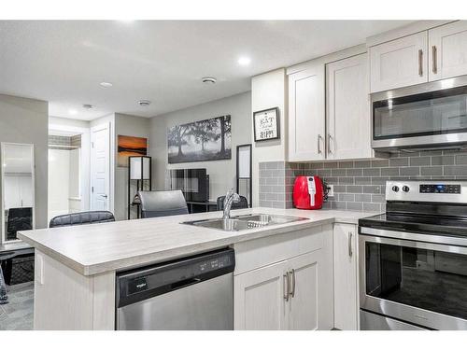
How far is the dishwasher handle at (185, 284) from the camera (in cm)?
129.4
